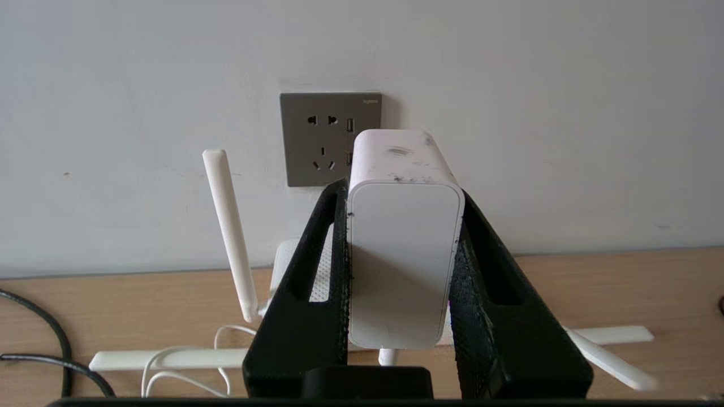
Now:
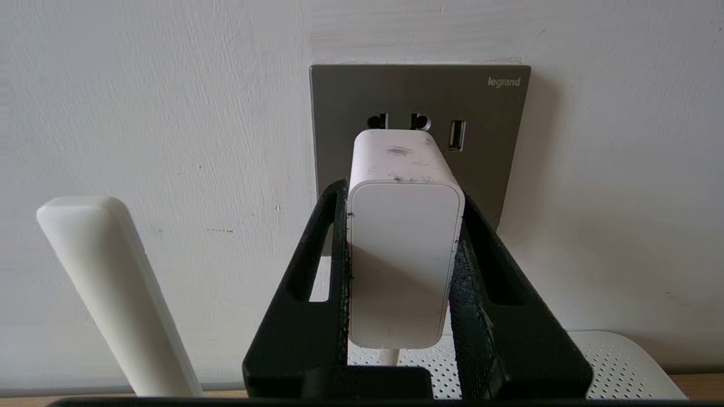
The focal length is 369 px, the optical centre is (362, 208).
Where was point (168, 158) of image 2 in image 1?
[211, 139]
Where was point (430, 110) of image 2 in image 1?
[337, 114]
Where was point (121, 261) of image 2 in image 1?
[224, 171]
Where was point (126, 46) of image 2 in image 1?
[193, 87]
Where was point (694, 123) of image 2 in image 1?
[469, 118]
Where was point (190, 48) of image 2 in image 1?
[224, 87]
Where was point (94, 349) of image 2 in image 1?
[164, 248]
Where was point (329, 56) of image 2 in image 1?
[289, 88]
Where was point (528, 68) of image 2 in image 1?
[381, 94]
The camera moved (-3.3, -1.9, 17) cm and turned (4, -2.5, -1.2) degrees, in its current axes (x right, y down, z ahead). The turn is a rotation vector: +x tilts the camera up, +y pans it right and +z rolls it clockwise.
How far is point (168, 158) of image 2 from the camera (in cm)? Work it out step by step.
Same point in image 1: (211, 139)
Lens distortion: small
With the camera's turn undone = (211, 139) rotated by (-4, 2.5, 1.2) degrees = (232, 163)
Disparity in x = 232 - 168 = 64 px
Pixels from centre = 232 - 362 = -130 px
Depth = (focal length × move right - pixels from centre × move ahead) / disparity = (369 × (-3.3) - (-130) × 17) / 64 = (-1217.7 - (-2210)) / 64 = 992.3 / 64 = 15.5 cm
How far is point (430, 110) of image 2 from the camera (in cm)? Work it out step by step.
Same point in image 1: (337, 114)
Lens distortion: small
With the camera's turn undone = (337, 114) rotated by (-4, 2.5, 1.2) degrees = (355, 141)
Disparity in x = 355 - 430 = -75 px
Pixels from centre = 355 - 362 = -7 px
Depth = (focal length × move right - pixels from centre × move ahead) / disparity = (369 × (-3.3) - (-7) × 17) / (-75) = (-1217.7 - (-119)) / (-75) = -1098.7 / (-75) = 14.6 cm
